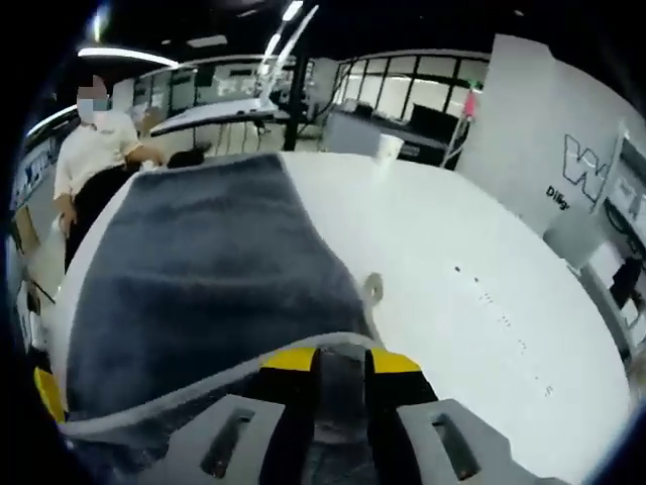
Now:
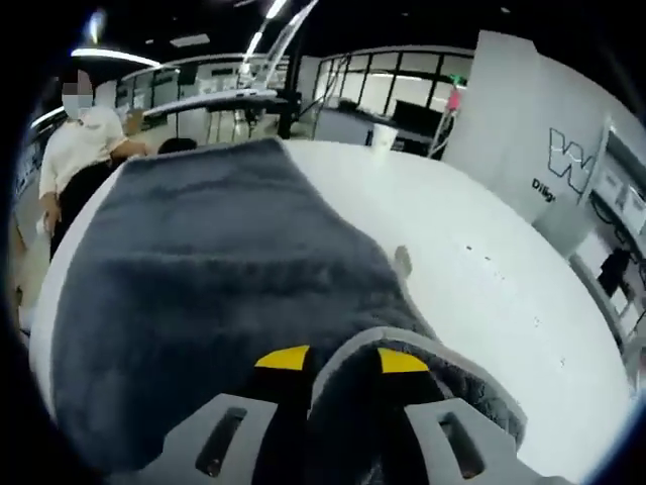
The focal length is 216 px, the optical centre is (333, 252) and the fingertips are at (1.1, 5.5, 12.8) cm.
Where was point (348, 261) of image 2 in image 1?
[318, 288]
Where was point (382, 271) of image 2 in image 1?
[348, 299]
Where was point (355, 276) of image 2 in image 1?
[322, 303]
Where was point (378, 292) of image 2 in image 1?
[342, 318]
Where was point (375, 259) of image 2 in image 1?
[344, 287]
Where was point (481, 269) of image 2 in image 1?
[467, 291]
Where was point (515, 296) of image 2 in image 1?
[501, 320]
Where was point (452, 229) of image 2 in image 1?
[443, 250]
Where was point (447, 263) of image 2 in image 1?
[426, 287]
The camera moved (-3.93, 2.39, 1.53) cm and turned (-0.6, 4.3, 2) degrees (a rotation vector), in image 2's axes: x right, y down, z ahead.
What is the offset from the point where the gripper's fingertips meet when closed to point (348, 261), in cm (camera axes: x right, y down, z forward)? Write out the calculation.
In image 1: (318, 288)
Lens distortion: small
Without the rotation = (318, 288) rotated by (0.6, -4.3, -2) degrees = (303, 287)
Disparity in x = 303 - 348 = -45 px
Pixels from centre = 303 - 333 = -30 px
Depth = (focal length * move right - pixels from centre * move ahead) / disparity = (216 * (-3.93) - (-30) * 1.53) / (-45) = (-848.88 - (-45.9)) / (-45) = -802.98 / (-45) = 17.8 cm
Right of the camera = (x - centre x) * depth / focal length = (348 - 333) * 17.8 / 216 = 1.2 cm
Down from the camera = (y - centre y) * depth / focal length = (261 - 252) * 17.8 / 216 = 0.7 cm
From the fingertips = (right, down, depth) - fingertips = (1.2, 0.7, 17.8) - (1.1, 5.5, 12.8) = (0.1, -4.8, 5.0) cm
Is that point where the fingertips would close? no
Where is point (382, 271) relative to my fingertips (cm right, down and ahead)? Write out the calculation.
In image 1: (348, 299)
Lens distortion: small
Without the rotation = (348, 299) rotated by (0.6, -4.3, -2) degrees = (333, 296)
Disparity in x = 333 - 382 = -49 px
Pixels from centre = 333 - 333 = 0 px
Depth = (focal length * move right - pixels from centre * move ahead) / disparity = (216 * (-3.93) - 0 * 1.53) / (-49) = (-848.88 - 0) / (-49) = -848.88 / (-49) = 17.3 cm
Right of the camera = (x - centre x) * depth / focal length = (382 - 333) * 17.3 / 216 = 3.9 cm
Down from the camera = (y - centre y) * depth / focal length = (271 - 252) * 17.3 / 216 = 1.5 cm
From the fingertips = (right, down, depth) - fingertips = (3.9, 1.5, 17.3) - (1.1, 5.5, 12.8) = (2.8, -4.0, 4.5) cm
Is that point where the fingertips would close? no
